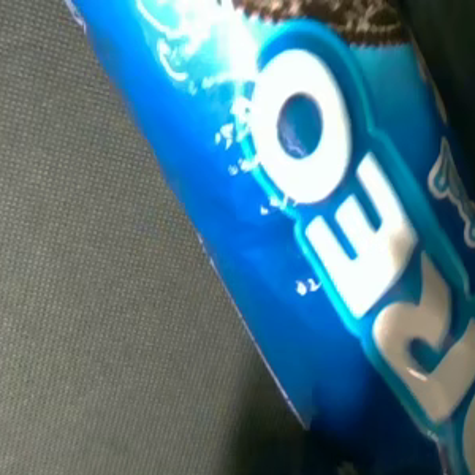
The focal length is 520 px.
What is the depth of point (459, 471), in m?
0.08
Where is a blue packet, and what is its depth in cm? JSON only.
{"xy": [284, 102], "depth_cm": 7.1}
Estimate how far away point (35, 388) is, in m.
0.11
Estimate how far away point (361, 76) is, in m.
0.07
